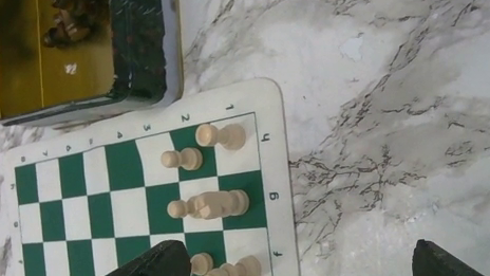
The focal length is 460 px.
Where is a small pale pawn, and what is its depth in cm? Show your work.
Location: (229, 136)
Edges: (195, 136), (245, 136)
Span in the image = 245 - 195 = 50 px
Actual span: about 3.3 cm
Distance from the camera = focal length * actual span / span in the image = 460 * 3.3 / 50 = 30.4 cm
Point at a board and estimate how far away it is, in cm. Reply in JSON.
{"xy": [93, 186], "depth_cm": 38.2}
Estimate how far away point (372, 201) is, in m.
0.26
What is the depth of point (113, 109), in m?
0.33
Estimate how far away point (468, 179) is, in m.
0.23
